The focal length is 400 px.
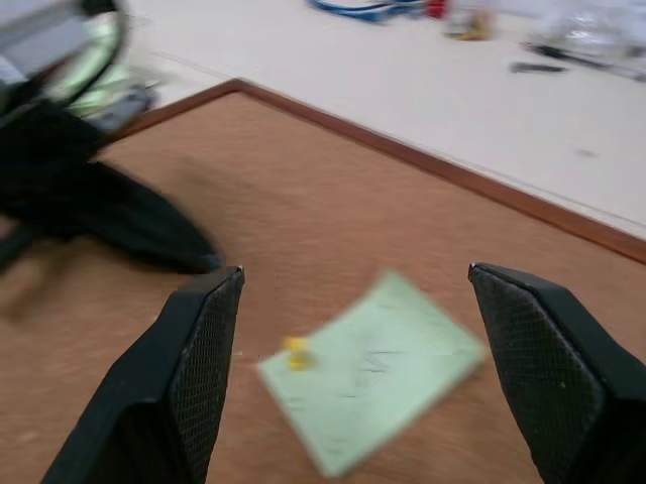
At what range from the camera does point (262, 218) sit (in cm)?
22.5

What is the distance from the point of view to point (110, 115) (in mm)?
194

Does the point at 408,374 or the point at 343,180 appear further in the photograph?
the point at 343,180

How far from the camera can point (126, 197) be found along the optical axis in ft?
0.610

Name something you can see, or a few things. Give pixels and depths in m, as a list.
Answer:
- green note (373, 364): 0.159 m
- yellow pin (296, 351): 0.161 m

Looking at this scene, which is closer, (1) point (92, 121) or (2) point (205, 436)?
(2) point (205, 436)

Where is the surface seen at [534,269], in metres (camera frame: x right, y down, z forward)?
(0.107, 0.013, 0.194)

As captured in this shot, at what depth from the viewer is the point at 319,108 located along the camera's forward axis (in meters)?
0.346

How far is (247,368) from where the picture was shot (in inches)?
6.26

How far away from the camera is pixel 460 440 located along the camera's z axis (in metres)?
0.138

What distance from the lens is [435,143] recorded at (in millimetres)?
301

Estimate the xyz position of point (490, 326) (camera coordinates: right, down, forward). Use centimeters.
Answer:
(4.2, 2.0, 9.6)

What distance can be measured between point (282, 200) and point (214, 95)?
0.525ft

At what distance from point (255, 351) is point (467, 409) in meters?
0.085

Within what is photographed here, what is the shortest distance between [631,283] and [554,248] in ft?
0.117

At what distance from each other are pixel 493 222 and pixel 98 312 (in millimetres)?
206

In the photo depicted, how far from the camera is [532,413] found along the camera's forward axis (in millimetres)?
74

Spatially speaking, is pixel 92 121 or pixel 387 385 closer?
pixel 387 385
